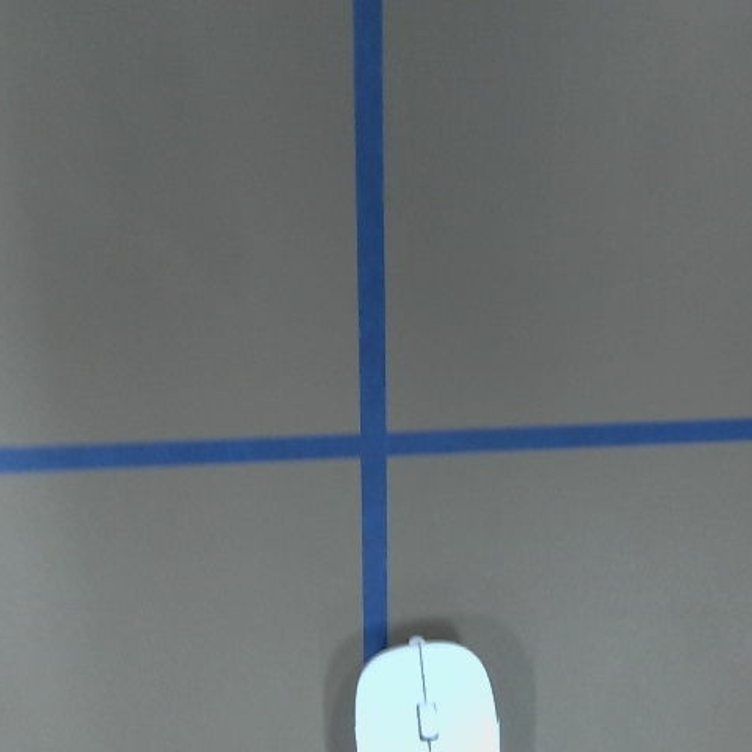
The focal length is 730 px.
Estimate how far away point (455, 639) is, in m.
0.30
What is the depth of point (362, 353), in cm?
27.1
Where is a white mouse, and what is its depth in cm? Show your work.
Pixel: (423, 693)
Edges: (357, 694), (492, 694)
Apparent span = 492 - 357 = 135 px
Actual span: about 5.3 cm
Depth = focal length * actual span / apparent span = 730 * 5.3 / 135 = 28.7 cm
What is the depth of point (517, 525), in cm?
29.6
